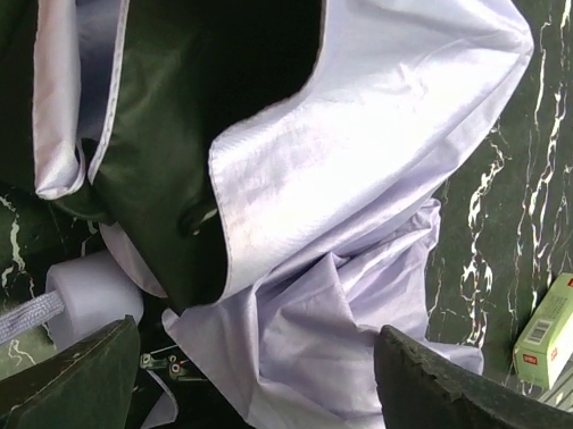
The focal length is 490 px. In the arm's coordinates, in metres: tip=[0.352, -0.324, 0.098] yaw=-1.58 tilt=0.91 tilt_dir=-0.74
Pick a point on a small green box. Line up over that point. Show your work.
Small green box: pixel (564, 311)
Going straight down, the gripper lands at: (240, 323)
Offset right in the picture: about 0.435 m
Offset up in the picture: about -0.102 m (measured parallel to the ground, though from here the point appears above the landing spot)
Picture right, in the arm's axes = (cos(yaw), sin(yaw)) = (cos(-1.58), sin(-1.58)) = (-0.009, -1.000)
Picture up, in the arm's axes = (-sin(yaw), cos(yaw)) = (1.000, -0.009)
Move = offset right * picture right + offset up * picture up = 0.435 * (-0.009, -1.000) + (-0.102) * (1.000, -0.009) = (-0.106, -0.434) m
Target = tip + move = (0.352, -0.324) + (-0.106, -0.434) = (0.246, -0.758) m
Distance to move = sqrt((-0.106)^2 + (-0.434)^2) = 0.447 m
Lined up before moving (within 0.02 m)? 0.447 >= 0.02, so no
